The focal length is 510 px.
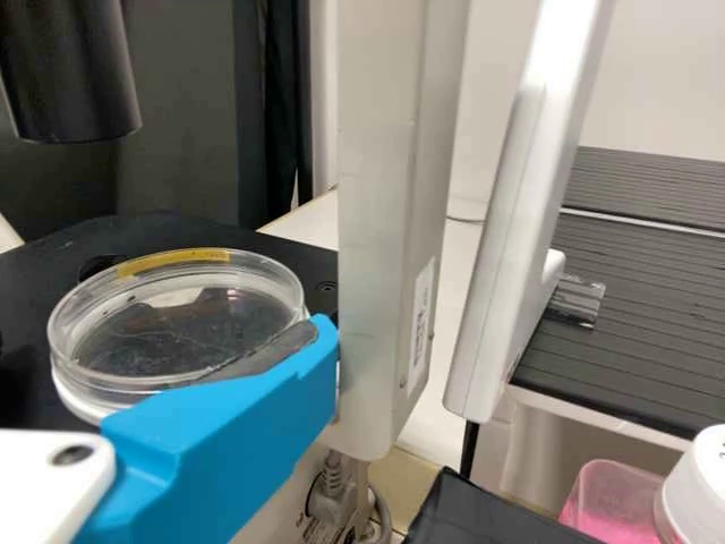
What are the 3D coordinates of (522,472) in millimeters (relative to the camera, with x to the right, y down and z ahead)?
(77, 96, 247)

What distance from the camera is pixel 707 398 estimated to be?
0.216 m

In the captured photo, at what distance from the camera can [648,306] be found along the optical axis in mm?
286

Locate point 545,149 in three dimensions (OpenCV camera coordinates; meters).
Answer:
(0.059, -0.040, 0.166)

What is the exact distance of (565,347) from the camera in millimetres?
246

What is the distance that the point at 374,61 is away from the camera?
4.76 inches

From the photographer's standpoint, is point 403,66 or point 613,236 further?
point 613,236

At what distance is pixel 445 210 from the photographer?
0.167 metres

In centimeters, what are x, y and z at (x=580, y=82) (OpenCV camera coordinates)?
(6.9, -6.0, 16.4)

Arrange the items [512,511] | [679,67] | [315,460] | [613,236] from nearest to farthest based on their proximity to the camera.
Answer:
[512,511] < [315,460] < [613,236] < [679,67]

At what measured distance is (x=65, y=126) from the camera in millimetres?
180

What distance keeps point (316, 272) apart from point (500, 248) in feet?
0.342

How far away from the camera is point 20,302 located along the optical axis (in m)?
0.232

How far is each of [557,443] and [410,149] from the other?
0.562ft

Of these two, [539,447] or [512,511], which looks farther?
[539,447]

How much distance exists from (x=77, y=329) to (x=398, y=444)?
263 millimetres

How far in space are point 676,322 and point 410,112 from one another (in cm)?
22.5

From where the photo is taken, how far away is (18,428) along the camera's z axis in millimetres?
167

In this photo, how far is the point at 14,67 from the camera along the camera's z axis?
0.563 ft

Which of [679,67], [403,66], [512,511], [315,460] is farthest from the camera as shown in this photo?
[679,67]

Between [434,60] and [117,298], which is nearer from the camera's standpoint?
[434,60]

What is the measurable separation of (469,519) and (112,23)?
209mm

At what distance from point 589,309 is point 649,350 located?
0.036 meters
